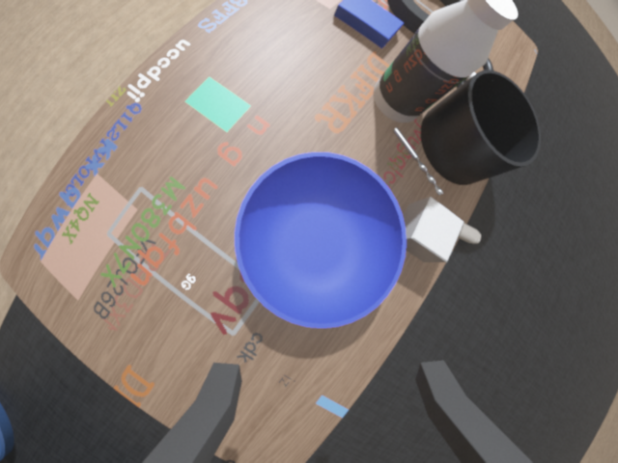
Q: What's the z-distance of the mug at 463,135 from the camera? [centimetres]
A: The depth is 21.9 cm.
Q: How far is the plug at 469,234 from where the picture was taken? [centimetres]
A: The plug at 469,234 sits about 26.3 cm away.
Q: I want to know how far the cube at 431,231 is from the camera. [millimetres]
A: The camera is 228 mm from the cube at 431,231.
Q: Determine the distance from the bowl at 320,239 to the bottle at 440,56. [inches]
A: About 6.3 in, straight-line.
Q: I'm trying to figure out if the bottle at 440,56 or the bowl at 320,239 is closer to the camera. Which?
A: That's the bottle.
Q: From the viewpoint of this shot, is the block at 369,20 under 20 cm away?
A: Nope.
